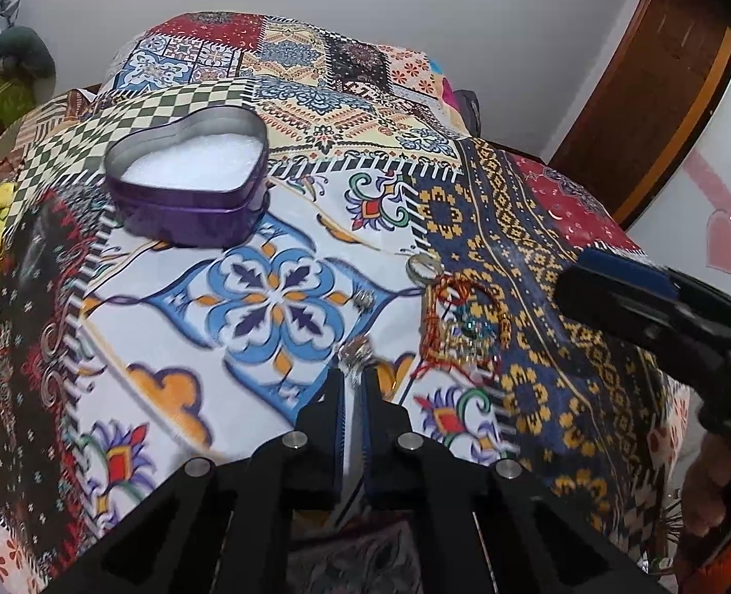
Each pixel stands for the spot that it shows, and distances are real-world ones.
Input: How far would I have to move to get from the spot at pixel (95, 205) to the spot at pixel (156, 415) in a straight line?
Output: 145 mm.
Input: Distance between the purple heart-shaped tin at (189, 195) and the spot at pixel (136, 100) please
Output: 184 mm.
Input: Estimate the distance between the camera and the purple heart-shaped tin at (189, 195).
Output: 119 mm.
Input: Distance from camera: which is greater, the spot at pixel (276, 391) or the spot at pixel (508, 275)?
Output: The spot at pixel (508, 275).
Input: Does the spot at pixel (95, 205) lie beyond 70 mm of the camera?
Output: Yes.
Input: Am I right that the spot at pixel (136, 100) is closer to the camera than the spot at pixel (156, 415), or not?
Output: No.
